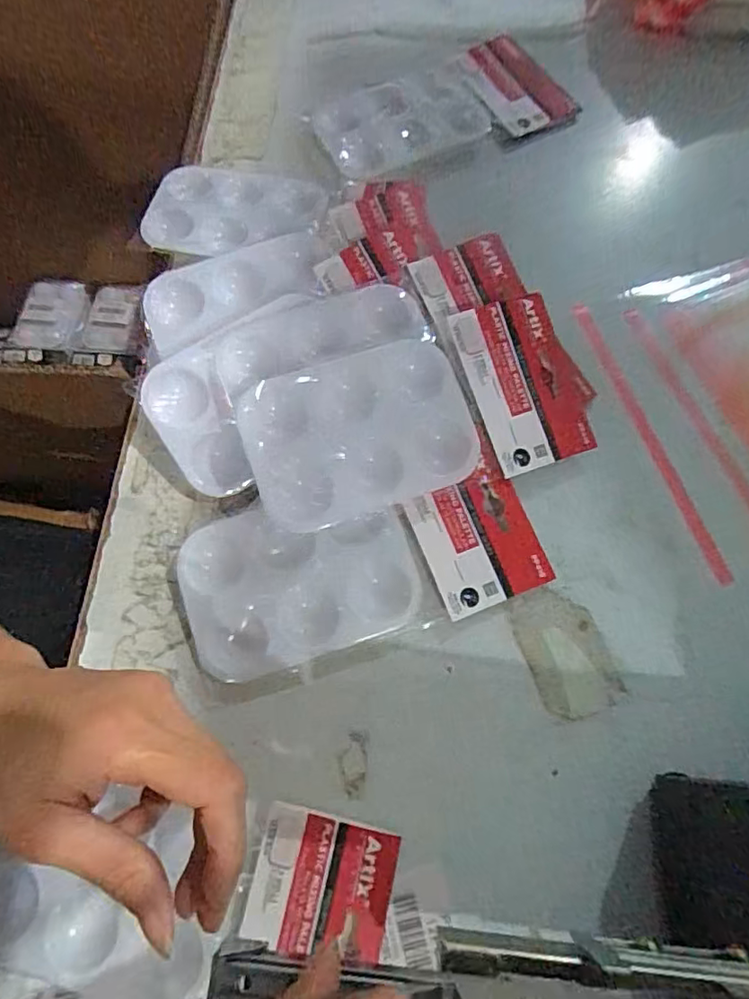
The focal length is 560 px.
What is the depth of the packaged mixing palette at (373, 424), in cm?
32.0
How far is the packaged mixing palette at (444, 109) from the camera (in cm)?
44.0
